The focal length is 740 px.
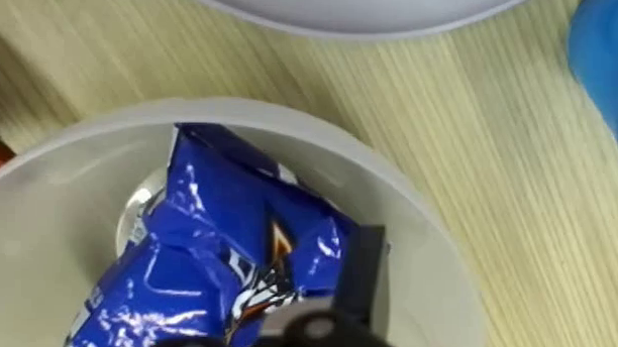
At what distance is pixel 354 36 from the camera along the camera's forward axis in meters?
0.300

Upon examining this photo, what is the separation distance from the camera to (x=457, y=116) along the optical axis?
332mm

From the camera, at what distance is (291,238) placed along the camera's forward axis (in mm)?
282

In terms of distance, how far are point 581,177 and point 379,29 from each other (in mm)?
124

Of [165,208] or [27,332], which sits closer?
[165,208]

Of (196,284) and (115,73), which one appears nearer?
(196,284)

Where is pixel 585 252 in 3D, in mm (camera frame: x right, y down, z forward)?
(141, 41, 364)

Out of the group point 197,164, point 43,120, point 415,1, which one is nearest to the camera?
point 197,164

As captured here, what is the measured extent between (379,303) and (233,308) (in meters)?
0.159

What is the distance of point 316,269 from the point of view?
11.13 inches

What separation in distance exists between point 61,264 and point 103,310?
7.2 cm

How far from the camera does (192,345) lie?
0.114 meters

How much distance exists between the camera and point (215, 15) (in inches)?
12.36

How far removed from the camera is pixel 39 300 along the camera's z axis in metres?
0.345

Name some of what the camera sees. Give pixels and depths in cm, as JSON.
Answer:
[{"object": "bowl", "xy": [441, 297], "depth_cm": 29.7}, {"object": "blue snack bag", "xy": [199, 257], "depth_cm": 28.2}]

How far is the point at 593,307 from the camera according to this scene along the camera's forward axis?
37.9cm

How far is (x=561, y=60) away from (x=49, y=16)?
8.36 inches

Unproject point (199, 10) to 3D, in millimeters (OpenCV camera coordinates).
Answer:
(-43, -66, 313)
